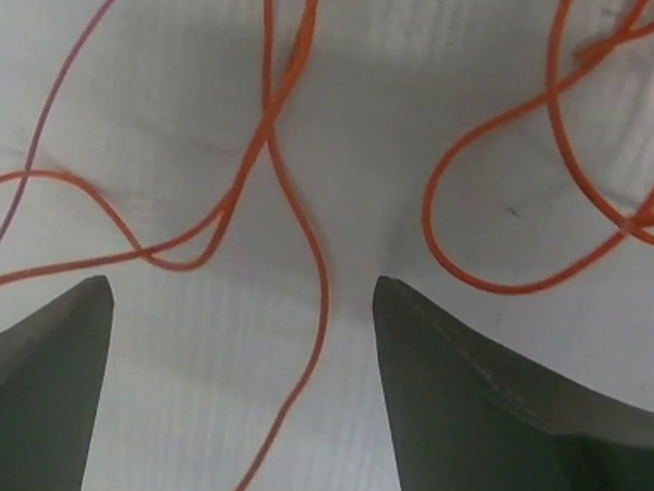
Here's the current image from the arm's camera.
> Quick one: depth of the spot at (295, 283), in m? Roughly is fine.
0.18
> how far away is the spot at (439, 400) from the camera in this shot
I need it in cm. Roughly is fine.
11
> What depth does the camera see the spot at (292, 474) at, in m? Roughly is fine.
0.20
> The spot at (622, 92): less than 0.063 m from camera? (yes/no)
No.
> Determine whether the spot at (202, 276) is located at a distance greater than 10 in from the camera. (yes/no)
No.
